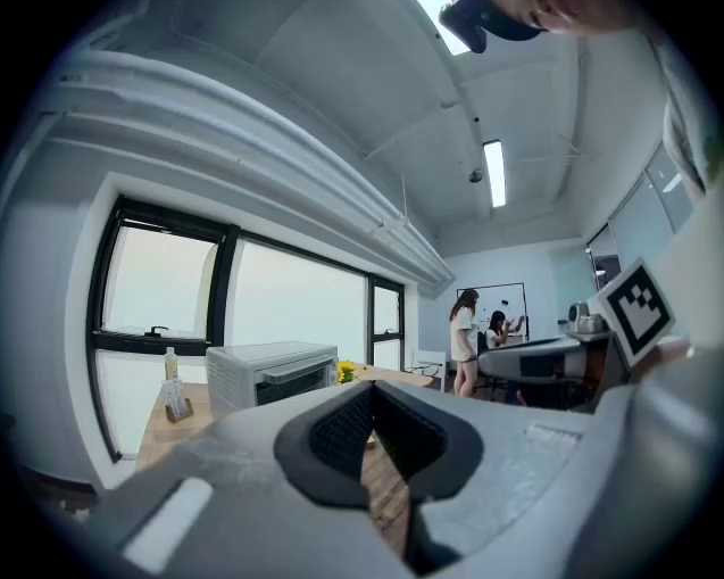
distance camera to the spot at pixel (322, 158) = 83 centimeters
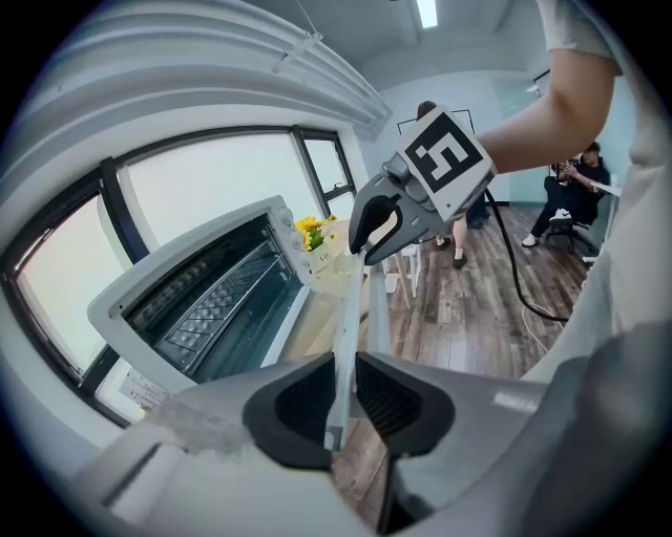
distance camera to the spot at pixel (459, 362) = 70 centimeters
